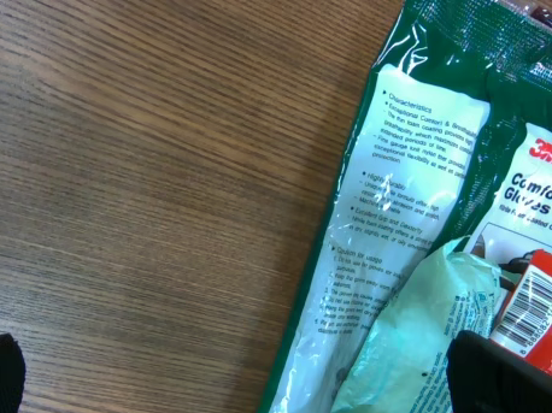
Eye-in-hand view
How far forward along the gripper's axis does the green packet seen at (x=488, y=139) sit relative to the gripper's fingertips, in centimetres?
9.5
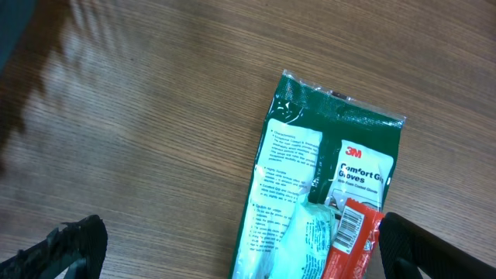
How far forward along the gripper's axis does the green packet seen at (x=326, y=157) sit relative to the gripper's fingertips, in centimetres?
12.9
